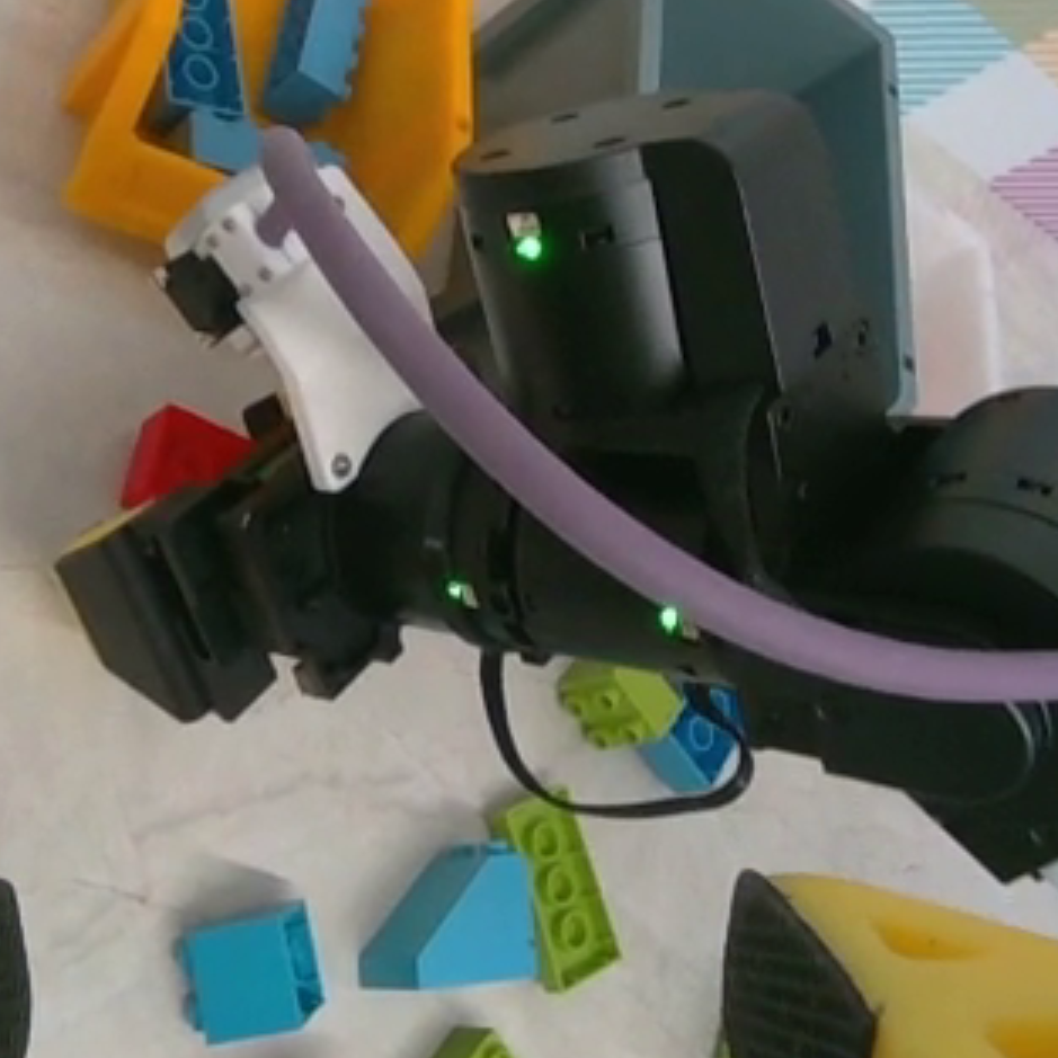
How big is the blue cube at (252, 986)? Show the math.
True size ≈ 3.3 cm
Endpoints: (236, 917), (264, 1035)
Size in pixels = √((264 − 236)² + (1035 − 917)²) = 121 px
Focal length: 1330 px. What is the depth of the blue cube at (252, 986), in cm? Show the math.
Distance = focal length × true size ÷ size in pixels = 1330 × 3.3 ÷ 121 = 36.3 cm
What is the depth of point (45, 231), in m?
0.436
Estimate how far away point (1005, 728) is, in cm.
21.4
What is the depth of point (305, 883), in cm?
41.9
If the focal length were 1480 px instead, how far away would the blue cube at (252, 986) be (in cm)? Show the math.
Distance = focal length × true size ÷ size in pixels = 1480 × 3.3 ÷ 121 = 40.4 cm
